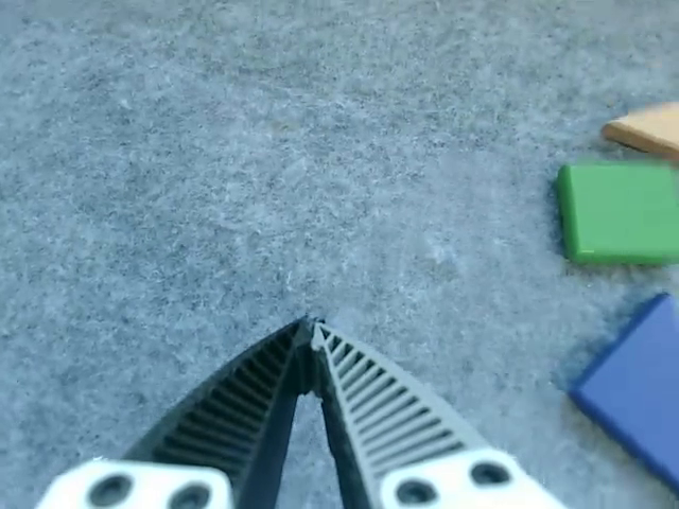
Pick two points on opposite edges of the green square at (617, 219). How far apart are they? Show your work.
True span ≈ 3.5 cm
Opposite edges: (617, 161), (617, 263)
Apparent span = 263 - 161 = 102 px
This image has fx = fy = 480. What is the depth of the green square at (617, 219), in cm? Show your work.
Distance from the camera = focal length * true span / apparent span = 480 * 3.5 / 102 = 16.5 cm
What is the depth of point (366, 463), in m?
0.079
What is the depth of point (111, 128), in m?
0.192
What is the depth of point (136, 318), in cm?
16.4
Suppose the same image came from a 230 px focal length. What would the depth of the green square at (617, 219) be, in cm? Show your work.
Distance from the camera = focal length * true span / apparent span = 230 * 3.5 / 102 = 7.9 cm
